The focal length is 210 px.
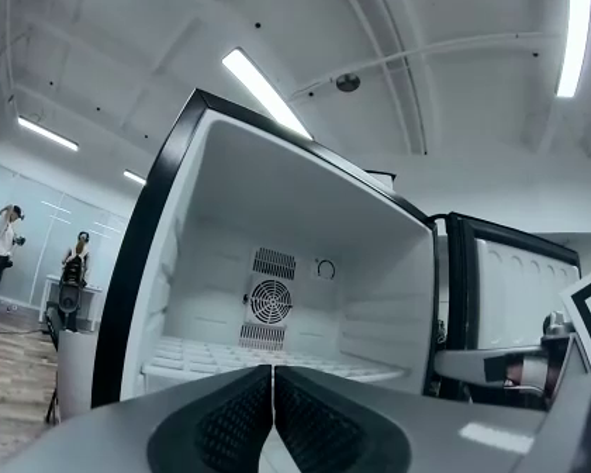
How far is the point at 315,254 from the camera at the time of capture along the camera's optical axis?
451 mm

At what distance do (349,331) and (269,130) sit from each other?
1.279 ft

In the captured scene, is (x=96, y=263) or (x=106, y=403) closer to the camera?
(x=106, y=403)

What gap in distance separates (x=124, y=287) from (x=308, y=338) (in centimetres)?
36.7

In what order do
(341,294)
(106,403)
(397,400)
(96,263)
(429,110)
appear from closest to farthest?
(397,400), (106,403), (341,294), (429,110), (96,263)

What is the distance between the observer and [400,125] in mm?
2441

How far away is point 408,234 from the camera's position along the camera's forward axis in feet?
1.148

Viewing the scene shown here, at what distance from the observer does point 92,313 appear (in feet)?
8.300

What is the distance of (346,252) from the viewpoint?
1.508ft

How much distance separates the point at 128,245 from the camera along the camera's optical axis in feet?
0.403

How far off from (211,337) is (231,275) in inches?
4.43

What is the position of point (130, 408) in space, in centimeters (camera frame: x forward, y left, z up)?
(4.5, 5.6, -5.8)

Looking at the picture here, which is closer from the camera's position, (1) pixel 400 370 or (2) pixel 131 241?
(2) pixel 131 241

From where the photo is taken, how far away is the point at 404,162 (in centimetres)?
288.3

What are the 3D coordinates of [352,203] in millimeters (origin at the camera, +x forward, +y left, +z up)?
(296, -79, 47)

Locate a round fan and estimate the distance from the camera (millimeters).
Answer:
(270, 299), 380 millimeters

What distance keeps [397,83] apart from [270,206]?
2.510 metres

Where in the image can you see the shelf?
[223, 358]

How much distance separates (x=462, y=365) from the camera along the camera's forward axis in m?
0.137
